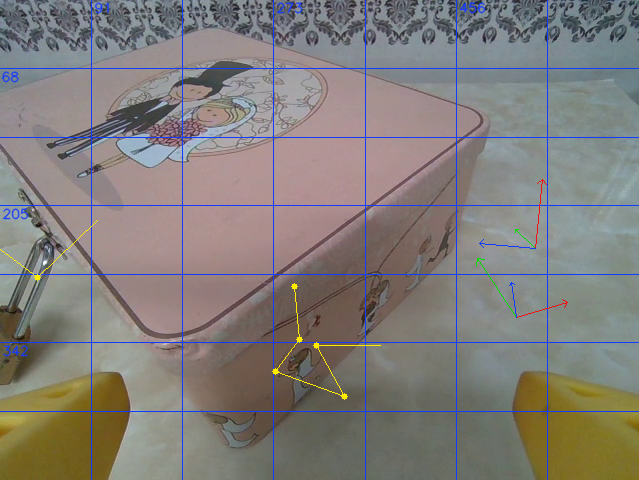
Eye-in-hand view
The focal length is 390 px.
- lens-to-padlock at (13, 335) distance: 0.186 metres
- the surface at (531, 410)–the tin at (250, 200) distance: 0.111 metres
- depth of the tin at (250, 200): 0.150 metres
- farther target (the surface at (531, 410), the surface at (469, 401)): the surface at (469, 401)
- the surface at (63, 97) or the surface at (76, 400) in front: the surface at (76, 400)
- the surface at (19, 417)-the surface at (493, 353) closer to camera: the surface at (19, 417)
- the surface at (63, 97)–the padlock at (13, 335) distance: 0.135 metres
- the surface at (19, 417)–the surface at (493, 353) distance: 0.186 metres
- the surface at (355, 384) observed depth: 0.184 metres
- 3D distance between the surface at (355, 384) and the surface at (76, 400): 0.131 metres
